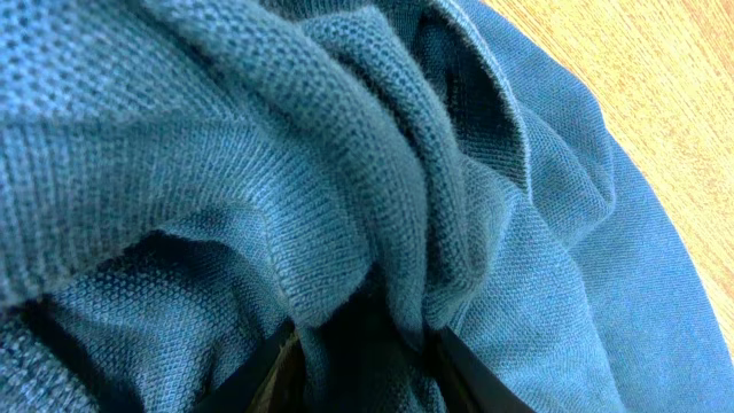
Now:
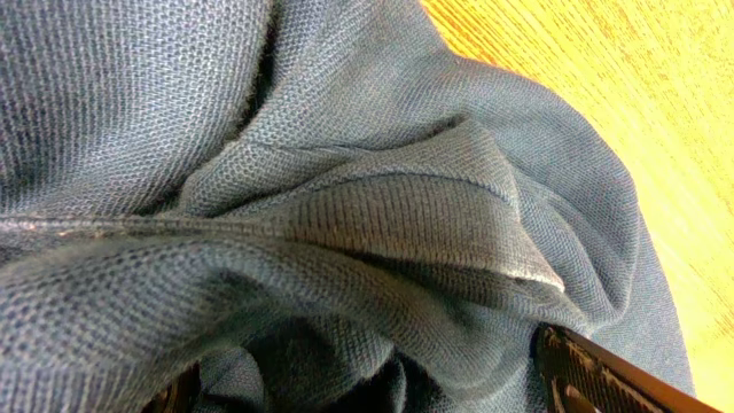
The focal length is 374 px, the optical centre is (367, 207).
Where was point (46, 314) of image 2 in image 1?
out of view
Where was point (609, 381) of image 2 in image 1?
on the gripper
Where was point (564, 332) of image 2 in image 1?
on the gripper
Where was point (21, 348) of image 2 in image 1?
out of view
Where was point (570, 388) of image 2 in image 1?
on the gripper
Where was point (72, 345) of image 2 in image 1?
out of view
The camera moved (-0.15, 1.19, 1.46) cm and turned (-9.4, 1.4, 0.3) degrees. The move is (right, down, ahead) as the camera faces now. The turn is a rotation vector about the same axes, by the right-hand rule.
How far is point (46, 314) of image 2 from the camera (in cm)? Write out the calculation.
Match in image 1: out of view, so can't triangulate
Estimated depth ≈ 5.0 cm
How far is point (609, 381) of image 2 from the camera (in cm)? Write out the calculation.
Match in image 1: it moves with the camera, so can't triangulate
Estimated depth ≈ 6.8 cm
